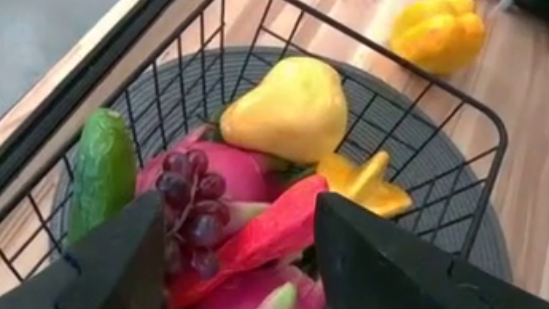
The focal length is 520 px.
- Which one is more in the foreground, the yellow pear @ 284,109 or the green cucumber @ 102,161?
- Closer: the green cucumber
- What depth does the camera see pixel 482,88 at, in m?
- Estimated at 0.563 meters.
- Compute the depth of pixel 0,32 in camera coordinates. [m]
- I'd say 1.550 meters.
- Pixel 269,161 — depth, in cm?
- Looks like 37.7 centimeters.
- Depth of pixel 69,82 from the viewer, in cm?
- 43.5 centimeters from the camera.
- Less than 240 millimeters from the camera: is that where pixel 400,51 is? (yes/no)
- no
